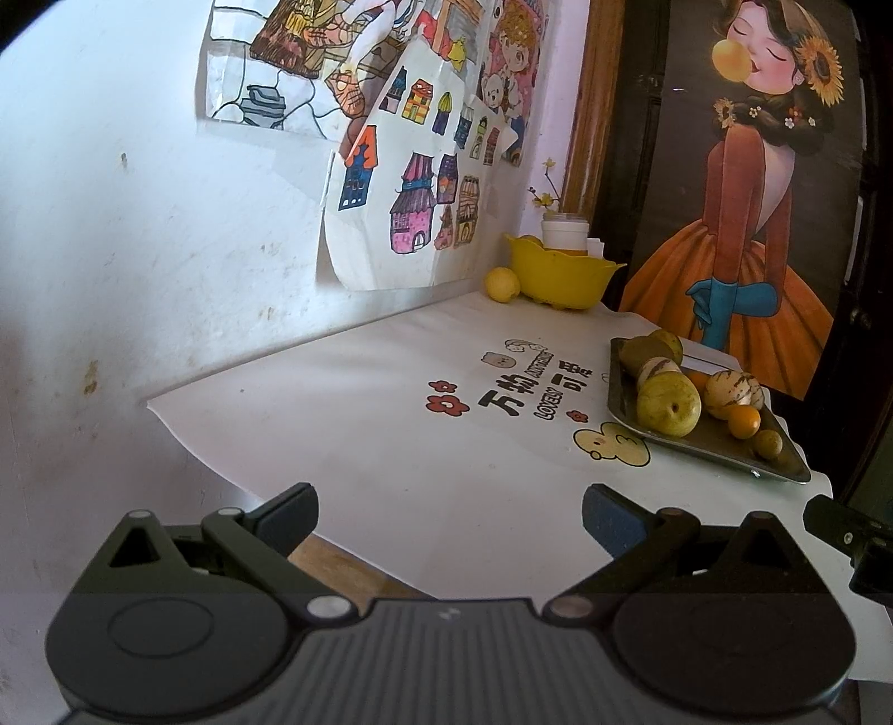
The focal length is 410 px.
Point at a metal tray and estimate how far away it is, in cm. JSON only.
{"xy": [621, 401], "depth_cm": 33.3}
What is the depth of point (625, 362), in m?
0.423
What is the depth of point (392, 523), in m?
0.179
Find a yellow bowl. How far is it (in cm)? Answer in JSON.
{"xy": [562, 280], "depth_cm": 63.2}
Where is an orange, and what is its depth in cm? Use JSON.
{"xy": [742, 416], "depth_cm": 31.6}
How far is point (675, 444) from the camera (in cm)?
27.2
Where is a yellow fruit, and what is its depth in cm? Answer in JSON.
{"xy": [500, 283], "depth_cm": 62.1}
